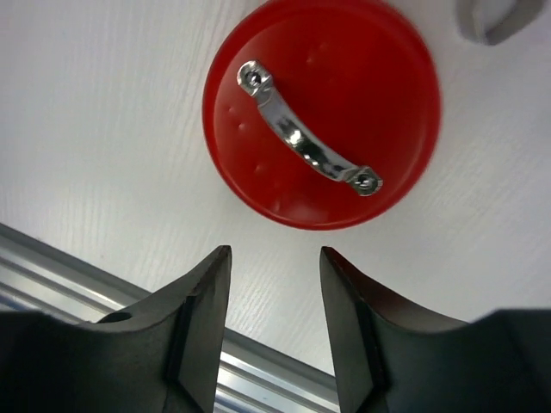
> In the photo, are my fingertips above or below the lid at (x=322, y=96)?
below
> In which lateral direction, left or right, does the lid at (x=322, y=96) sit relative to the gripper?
right
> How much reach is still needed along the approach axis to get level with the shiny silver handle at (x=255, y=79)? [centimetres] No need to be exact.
~5 cm
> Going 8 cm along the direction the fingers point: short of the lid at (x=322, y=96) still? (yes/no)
no
